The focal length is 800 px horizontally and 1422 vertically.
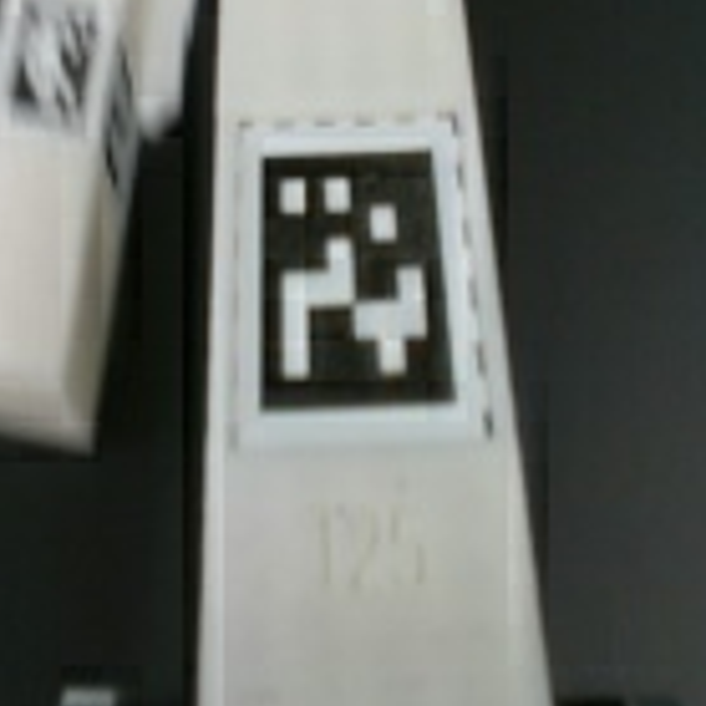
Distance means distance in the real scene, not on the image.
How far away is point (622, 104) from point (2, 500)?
0.620 feet

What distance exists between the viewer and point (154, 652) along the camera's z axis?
204 millimetres

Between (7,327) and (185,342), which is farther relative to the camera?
(185,342)

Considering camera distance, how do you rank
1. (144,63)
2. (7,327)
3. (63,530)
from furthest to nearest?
(144,63), (63,530), (7,327)

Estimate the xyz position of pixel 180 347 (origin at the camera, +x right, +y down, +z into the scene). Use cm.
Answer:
(-4.8, -0.1, 22.0)

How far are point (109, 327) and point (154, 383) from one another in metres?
0.015

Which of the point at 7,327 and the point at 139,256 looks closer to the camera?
the point at 7,327

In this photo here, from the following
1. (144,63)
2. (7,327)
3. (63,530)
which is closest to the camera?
(7,327)

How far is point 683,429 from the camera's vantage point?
8.95 inches

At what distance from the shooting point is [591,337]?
23.0 cm

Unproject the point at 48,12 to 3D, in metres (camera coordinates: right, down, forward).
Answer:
(-0.079, -0.050, 0.205)

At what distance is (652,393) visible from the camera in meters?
0.229

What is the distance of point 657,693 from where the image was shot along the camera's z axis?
0.697 feet

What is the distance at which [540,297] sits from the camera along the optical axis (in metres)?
0.232

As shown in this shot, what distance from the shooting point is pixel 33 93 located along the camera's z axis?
0.200 m

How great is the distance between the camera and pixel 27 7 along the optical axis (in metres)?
0.205

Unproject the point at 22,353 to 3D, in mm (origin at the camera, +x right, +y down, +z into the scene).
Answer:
(-78, 0, 187)

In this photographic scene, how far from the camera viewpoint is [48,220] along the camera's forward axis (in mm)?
194

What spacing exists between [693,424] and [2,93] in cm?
19.1

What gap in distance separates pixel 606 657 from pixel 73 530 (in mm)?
141

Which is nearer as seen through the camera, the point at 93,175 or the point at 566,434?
the point at 93,175

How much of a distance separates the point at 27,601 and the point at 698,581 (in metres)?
0.176

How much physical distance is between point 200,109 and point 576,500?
124mm
